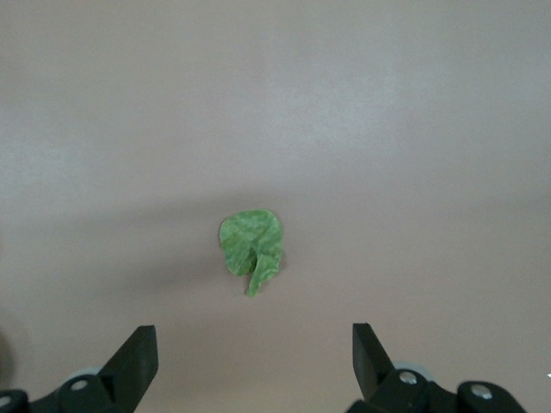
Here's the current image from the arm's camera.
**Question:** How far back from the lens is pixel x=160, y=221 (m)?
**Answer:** 0.544 meters.

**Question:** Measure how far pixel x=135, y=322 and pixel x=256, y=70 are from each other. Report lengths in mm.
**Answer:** 464 millimeters.

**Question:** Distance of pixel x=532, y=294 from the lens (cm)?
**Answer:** 57.0 centimeters.

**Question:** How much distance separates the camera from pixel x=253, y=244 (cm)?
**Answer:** 54.4 centimeters.

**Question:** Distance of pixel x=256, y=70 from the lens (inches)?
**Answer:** 19.9 inches.

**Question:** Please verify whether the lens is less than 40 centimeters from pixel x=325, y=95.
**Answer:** No.

